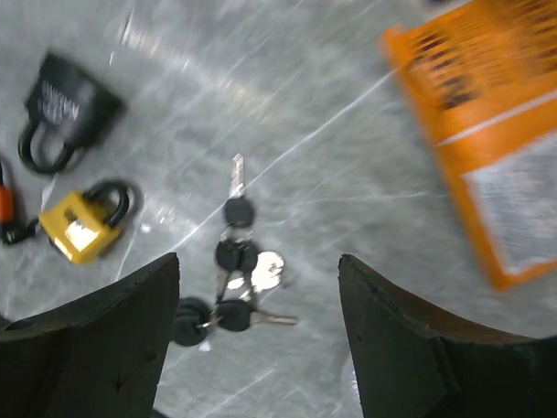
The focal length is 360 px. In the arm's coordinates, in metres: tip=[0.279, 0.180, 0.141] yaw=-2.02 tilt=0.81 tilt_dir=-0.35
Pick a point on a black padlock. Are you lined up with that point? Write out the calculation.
Black padlock: pixel (68, 102)
Going straight down, the gripper lands at: (284, 229)
Offset right in the picture ≈ -0.151 m
Offset up in the picture ≈ 0.093 m
Picture right, in the arm's axes = (cos(yaw), sin(yaw)) = (cos(-2.02), sin(-2.02)) = (-0.434, -0.901)
Picture up, in the arm's axes = (-sin(yaw), cos(yaw)) = (0.901, -0.434)
Move = offset right * picture right + offset up * picture up = -0.151 * (-0.434, -0.901) + 0.093 * (0.901, -0.434) = (0.149, 0.096) m
Target = tip + move = (0.279, 0.180) + (0.149, 0.096) = (0.428, 0.276) m
Length of the move = sqrt(0.149^2 + 0.096^2) = 0.177 m
Lined up (within 0.02 m)? 0.177 >= 0.02, so no
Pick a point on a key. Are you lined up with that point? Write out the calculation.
Key: pixel (239, 209)
Going straight down, the gripper lands at: (284, 229)
Offset right in the picture ≈ -0.034 m
Offset up in the picture ≈ 0.015 m
Picture right, in the arm's axes = (cos(yaw), sin(yaw)) = (cos(-2.02), sin(-2.02)) = (-0.434, -0.901)
Picture up, in the arm's axes = (-sin(yaw), cos(yaw)) = (0.901, -0.434)
Move = offset right * picture right + offset up * picture up = -0.034 * (-0.434, -0.901) + 0.015 * (0.901, -0.434) = (0.028, 0.024) m
Target = tip + move = (0.279, 0.180) + (0.028, 0.024) = (0.307, 0.204) m
Length of the move = sqrt(0.028^2 + 0.024^2) = 0.037 m
Lined up (within 0.02 m)? 0.037 >= 0.02, so no
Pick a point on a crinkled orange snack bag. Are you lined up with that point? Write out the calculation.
Crinkled orange snack bag: pixel (476, 69)
Going straight down, the gripper lands at: (284, 229)
Offset right in the picture ≈ 0.111 m
Offset up in the picture ≈ 0.096 m
Picture right, in the arm's axes = (cos(yaw), sin(yaw)) = (cos(-2.02), sin(-2.02)) = (-0.434, -0.901)
Picture up, in the arm's axes = (-sin(yaw), cos(yaw)) = (0.901, -0.434)
Move = offset right * picture right + offset up * picture up = 0.111 * (-0.434, -0.901) + 0.096 * (0.901, -0.434) = (0.038, -0.142) m
Target = tip + move = (0.279, 0.180) + (0.038, -0.142) = (0.317, 0.038) m
Length of the move = sqrt(0.038^2 + (-0.142)^2) = 0.147 m
Lined up (within 0.02 m)? 0.147 >= 0.02, so no
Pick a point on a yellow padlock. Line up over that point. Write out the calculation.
Yellow padlock: pixel (80, 226)
Going straight down, the gripper lands at: (284, 229)
Offset right in the picture ≈ -0.147 m
Offset up in the picture ≈ 0.003 m
Picture right, in the arm's axes = (cos(yaw), sin(yaw)) = (cos(-2.02), sin(-2.02)) = (-0.434, -0.901)
Picture up, in the arm's axes = (-sin(yaw), cos(yaw)) = (0.901, -0.434)
Move = offset right * picture right + offset up * picture up = -0.147 * (-0.434, -0.901) + 0.003 * (0.901, -0.434) = (0.067, 0.131) m
Target = tip + move = (0.279, 0.180) + (0.067, 0.131) = (0.346, 0.311) m
Length of the move = sqrt(0.067^2 + 0.131^2) = 0.147 m
Lined up to begin with (within 0.02 m)? 0.147 >= 0.02, so no
